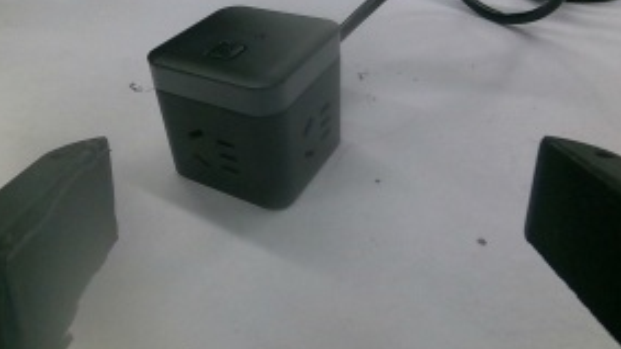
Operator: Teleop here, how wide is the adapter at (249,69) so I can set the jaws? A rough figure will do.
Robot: about 0.07 metres
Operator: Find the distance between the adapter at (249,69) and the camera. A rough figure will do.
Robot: about 0.16 metres
